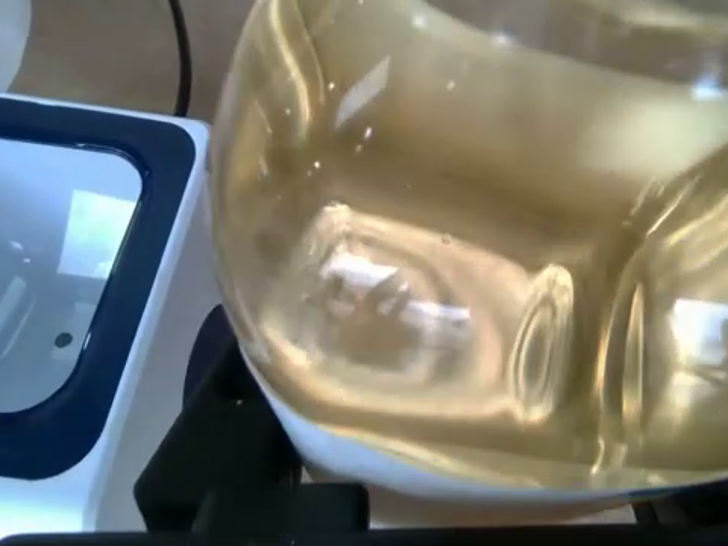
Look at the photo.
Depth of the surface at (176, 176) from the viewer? 5.2 inches.
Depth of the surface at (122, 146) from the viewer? 5.4 inches.
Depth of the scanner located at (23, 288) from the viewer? 4.9 inches.
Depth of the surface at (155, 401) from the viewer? 4.6 inches.
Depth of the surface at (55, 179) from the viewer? 5.4 inches.
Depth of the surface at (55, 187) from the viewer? 5.4 inches.
